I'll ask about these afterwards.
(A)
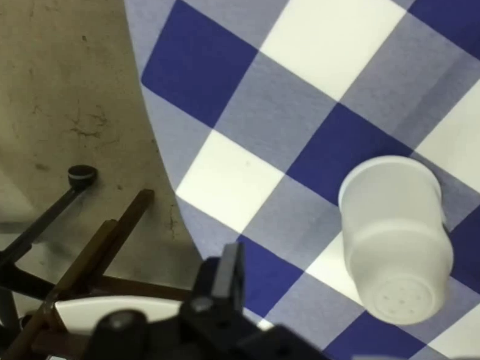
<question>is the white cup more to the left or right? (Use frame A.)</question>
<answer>Right.</answer>
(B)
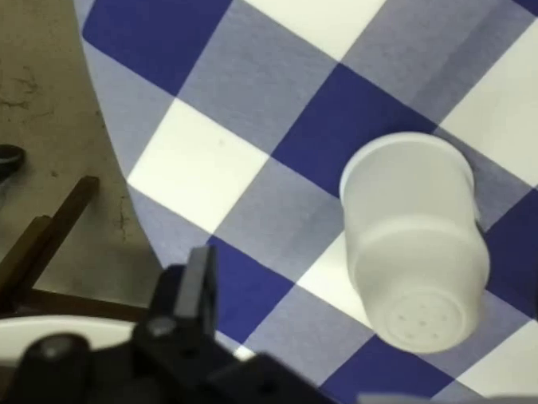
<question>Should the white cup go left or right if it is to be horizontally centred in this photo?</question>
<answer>Left.</answer>
